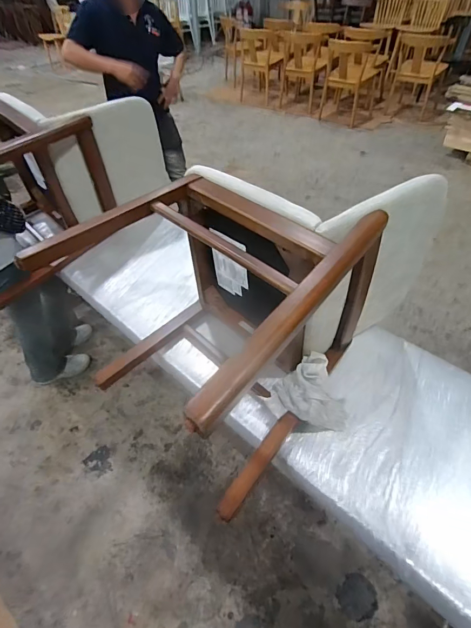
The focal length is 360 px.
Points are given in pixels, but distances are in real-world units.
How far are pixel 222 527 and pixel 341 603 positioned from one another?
1.478 ft

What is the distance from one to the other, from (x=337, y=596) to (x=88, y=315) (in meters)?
1.76

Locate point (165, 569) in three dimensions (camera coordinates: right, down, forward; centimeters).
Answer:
(-24.4, 89.3, 126.6)

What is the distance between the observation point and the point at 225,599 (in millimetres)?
1205

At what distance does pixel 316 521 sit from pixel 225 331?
0.84m

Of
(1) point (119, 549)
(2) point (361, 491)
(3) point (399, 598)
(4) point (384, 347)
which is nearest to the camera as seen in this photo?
(2) point (361, 491)

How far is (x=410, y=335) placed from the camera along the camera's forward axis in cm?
195.5

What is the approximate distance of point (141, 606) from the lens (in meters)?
1.21

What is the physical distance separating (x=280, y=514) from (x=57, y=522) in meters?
0.86

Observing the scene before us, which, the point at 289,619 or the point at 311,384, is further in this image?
the point at 289,619

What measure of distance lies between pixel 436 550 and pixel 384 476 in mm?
151

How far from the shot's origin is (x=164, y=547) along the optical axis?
1.31 m

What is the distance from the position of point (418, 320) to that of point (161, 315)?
152.7 cm

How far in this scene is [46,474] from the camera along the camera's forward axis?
60.49 inches

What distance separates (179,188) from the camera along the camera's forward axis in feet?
2.69

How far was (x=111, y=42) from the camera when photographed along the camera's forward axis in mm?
1933

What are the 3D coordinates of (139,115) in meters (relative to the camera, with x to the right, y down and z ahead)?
(-0.343, -0.706, 1.289)

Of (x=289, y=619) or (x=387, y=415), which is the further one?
(x=289, y=619)

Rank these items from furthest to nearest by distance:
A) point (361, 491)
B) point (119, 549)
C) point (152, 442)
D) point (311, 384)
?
point (152, 442)
point (119, 549)
point (311, 384)
point (361, 491)

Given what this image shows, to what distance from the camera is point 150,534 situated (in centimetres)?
134.5

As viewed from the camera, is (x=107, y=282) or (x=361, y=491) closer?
(x=361, y=491)

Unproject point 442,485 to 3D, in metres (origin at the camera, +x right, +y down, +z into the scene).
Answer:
(0.438, 0.364, 0.769)

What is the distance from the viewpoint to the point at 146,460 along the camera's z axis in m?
1.53
